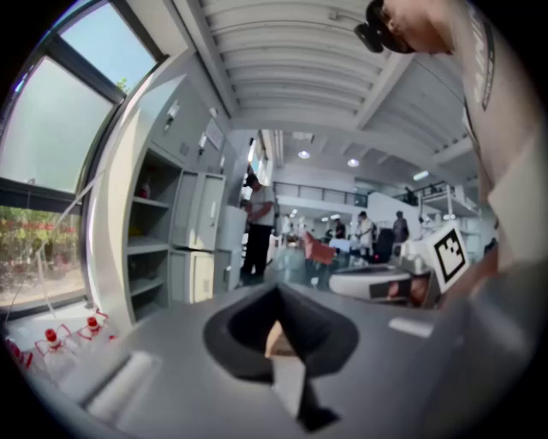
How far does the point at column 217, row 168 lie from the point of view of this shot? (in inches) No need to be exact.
37 inches
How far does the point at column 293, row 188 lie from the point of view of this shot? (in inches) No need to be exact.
244 inches
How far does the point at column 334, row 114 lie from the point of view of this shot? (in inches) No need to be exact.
58 inches
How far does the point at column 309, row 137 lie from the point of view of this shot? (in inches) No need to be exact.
180 inches
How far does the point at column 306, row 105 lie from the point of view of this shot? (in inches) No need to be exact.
58 inches
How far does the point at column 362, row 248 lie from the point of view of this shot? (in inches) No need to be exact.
116 inches
